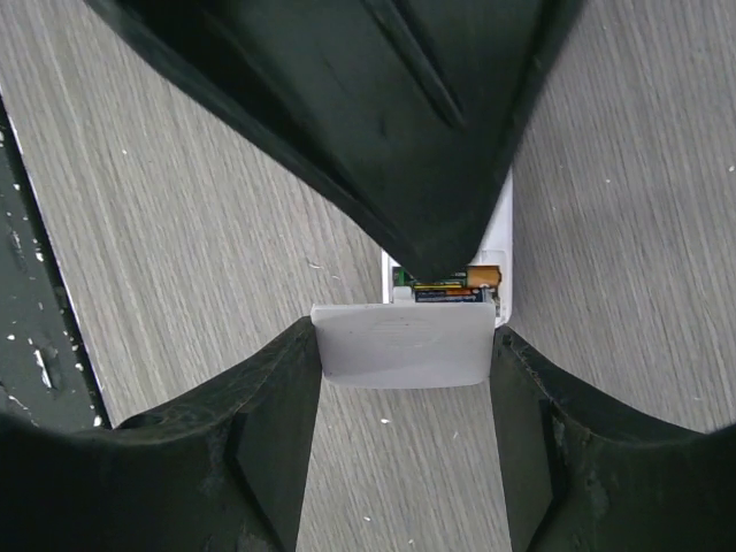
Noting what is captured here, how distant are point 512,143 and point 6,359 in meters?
0.266

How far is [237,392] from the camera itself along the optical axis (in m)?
0.092

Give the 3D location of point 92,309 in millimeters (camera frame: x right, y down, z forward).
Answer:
(-128, 16, 245)

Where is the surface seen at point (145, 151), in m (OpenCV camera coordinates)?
(-0.100, -0.056, 0.234)

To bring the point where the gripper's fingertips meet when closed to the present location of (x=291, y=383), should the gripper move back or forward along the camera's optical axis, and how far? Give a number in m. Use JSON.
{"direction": "back", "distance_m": 0.038}

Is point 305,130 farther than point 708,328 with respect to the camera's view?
No

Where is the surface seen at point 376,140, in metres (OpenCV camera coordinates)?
(0.002, -0.022, 0.081)

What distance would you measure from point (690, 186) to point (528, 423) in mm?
167

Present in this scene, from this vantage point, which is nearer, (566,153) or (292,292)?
(566,153)

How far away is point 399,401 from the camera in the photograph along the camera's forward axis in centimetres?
23.0

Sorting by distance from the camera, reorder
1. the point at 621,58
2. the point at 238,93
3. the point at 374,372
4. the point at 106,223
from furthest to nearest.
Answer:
the point at 106,223 → the point at 621,58 → the point at 374,372 → the point at 238,93

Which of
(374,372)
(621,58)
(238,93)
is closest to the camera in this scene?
(238,93)

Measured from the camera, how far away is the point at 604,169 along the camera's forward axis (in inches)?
8.16

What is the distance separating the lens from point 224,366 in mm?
239

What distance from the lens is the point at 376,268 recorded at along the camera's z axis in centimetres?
22.5

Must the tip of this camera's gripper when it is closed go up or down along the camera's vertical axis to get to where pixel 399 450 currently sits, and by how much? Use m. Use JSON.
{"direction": "down", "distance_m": 0.064}

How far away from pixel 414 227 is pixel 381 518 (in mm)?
190

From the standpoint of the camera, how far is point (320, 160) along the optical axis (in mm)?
80

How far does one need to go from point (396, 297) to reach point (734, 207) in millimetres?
153

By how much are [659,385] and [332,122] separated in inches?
8.13

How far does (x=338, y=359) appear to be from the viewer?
140mm

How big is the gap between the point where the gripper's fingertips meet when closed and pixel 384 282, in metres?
0.063

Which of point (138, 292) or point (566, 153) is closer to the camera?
point (566, 153)

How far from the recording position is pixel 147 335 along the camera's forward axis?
0.796ft

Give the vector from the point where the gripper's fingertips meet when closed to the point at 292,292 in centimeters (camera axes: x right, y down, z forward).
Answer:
(-4.5, -1.0, 8.2)

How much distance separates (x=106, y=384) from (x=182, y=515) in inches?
8.33

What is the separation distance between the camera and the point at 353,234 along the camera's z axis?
0.738 feet
